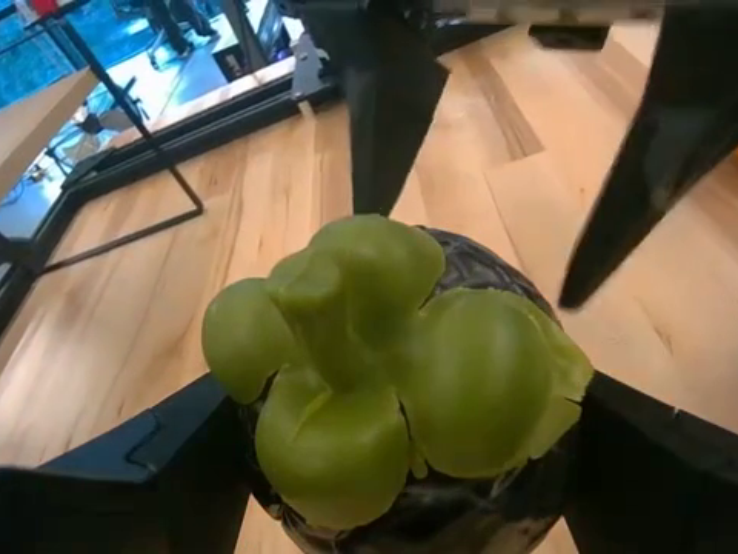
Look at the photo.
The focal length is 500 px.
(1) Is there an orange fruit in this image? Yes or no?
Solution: No
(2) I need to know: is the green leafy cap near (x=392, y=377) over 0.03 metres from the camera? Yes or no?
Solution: Yes
